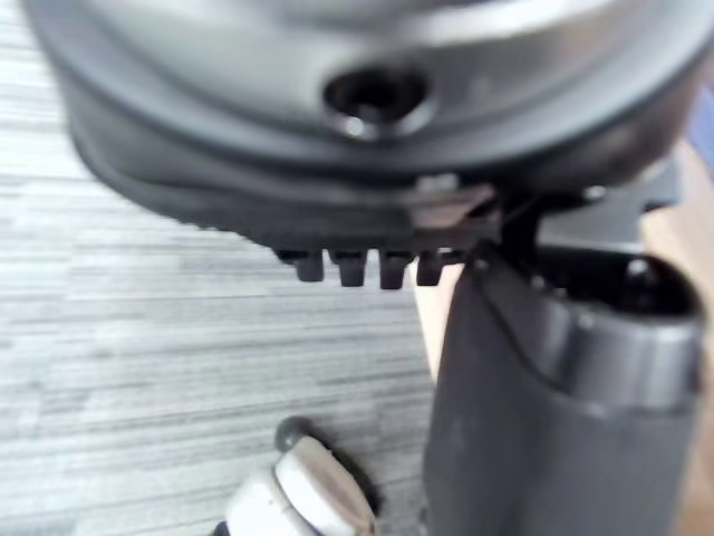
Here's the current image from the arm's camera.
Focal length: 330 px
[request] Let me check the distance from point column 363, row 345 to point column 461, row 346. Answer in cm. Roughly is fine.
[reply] Roughly 54 cm in a straight line.
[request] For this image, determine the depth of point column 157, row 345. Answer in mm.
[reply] 512 mm or so.
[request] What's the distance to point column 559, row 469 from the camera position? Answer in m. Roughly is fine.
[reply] I'd say 0.05 m.
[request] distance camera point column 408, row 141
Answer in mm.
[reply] 50 mm.
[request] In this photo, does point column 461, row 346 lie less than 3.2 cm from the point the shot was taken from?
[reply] no
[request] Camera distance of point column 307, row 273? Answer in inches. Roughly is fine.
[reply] Maybe 5 in.
